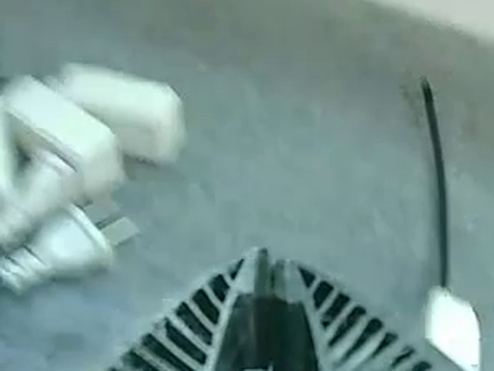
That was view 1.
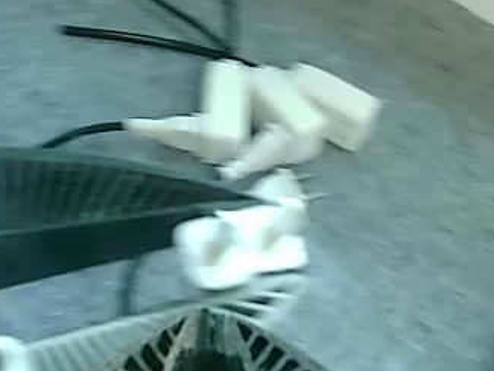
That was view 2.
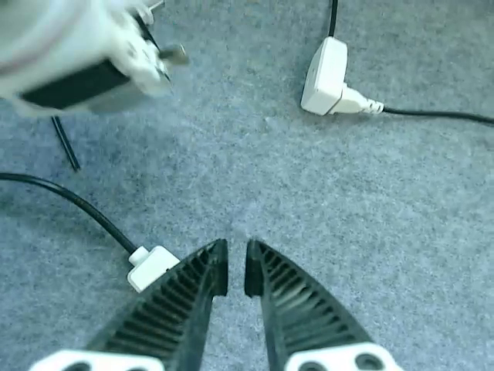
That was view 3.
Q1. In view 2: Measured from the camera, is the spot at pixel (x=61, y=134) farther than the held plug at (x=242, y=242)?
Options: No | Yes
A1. Yes

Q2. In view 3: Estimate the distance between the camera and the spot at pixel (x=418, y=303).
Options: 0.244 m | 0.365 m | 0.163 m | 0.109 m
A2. 0.244 m

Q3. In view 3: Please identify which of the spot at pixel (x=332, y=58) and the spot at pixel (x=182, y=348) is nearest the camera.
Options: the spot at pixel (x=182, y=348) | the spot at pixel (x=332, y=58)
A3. the spot at pixel (x=182, y=348)

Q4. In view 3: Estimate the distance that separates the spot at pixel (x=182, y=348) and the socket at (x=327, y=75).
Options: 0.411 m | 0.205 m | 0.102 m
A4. 0.205 m

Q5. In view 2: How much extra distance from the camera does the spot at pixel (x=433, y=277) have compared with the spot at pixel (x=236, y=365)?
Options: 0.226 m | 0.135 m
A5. 0.226 m

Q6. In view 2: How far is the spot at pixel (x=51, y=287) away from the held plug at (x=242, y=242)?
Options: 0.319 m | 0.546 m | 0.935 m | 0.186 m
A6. 0.186 m

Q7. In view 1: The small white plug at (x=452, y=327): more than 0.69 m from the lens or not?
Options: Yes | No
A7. No

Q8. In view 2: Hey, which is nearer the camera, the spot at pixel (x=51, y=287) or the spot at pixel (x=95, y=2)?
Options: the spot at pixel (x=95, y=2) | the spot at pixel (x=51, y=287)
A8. the spot at pixel (x=51, y=287)

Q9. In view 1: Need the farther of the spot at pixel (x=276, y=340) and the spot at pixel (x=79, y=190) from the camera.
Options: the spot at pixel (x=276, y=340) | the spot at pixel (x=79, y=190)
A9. the spot at pixel (x=79, y=190)

